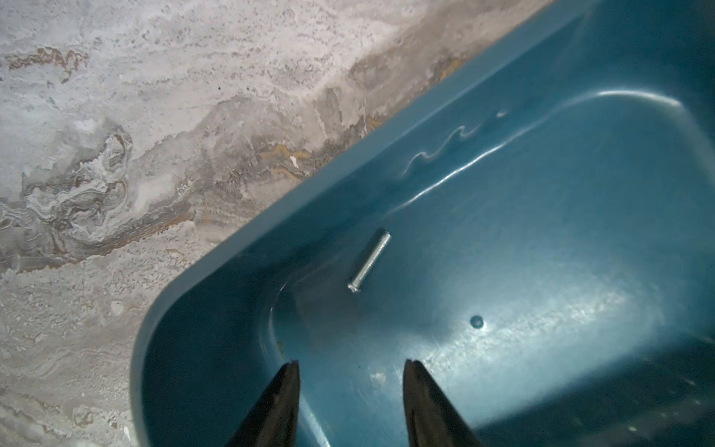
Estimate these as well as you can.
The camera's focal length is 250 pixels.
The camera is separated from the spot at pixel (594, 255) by 4.3 in.
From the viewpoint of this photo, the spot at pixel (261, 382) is 5.6 in away.
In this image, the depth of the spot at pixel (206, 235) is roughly 5.9 in.
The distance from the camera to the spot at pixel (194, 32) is 5.5 in.
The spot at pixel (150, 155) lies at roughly 6.0 in from the camera.
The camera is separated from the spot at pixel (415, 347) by 5.1 in.
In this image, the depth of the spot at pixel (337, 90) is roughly 5.0 in.
